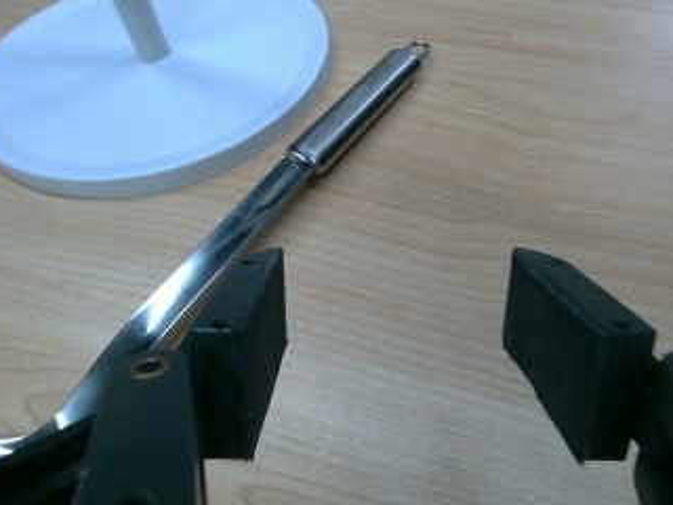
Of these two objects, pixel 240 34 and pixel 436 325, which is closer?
pixel 436 325

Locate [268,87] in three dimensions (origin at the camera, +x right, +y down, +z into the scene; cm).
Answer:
(-3.7, -8.9, 24.8)

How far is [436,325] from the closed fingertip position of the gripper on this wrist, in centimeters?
6.9

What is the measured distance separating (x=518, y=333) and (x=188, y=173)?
0.576ft

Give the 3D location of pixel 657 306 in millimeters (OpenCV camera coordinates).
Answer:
(122, 21, 168)

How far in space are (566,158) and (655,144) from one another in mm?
45

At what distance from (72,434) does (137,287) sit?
0.14 metres

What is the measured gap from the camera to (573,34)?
0.887ft

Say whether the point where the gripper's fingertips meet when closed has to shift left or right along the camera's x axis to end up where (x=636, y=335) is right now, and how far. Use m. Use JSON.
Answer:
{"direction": "right", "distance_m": 0.032}

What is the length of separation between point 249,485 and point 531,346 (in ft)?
0.34

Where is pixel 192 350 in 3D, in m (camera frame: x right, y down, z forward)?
(-0.022, 0.015, 0.072)

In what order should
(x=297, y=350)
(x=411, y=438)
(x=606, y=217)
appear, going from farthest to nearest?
(x=606, y=217) → (x=297, y=350) → (x=411, y=438)

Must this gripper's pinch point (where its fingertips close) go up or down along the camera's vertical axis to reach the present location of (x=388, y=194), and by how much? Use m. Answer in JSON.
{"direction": "up", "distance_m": 0.033}

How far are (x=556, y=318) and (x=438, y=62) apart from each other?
22.3cm

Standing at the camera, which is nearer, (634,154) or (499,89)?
(634,154)

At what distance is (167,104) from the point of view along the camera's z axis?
0.811 feet

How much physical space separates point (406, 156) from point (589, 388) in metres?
0.17

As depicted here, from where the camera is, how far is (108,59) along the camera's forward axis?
275 millimetres

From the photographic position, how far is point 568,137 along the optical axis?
222mm

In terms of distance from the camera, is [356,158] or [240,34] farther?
[240,34]

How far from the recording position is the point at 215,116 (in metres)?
0.24

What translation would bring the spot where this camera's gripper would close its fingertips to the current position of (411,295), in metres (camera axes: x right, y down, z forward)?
(0.016, 0.011, 0.069)

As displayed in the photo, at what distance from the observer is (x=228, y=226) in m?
0.20

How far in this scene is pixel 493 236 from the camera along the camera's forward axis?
193 millimetres

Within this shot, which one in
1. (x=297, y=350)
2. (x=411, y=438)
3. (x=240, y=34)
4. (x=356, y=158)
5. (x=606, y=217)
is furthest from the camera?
(x=240, y=34)

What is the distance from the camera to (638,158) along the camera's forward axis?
21.1 centimetres

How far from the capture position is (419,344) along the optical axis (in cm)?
16.9
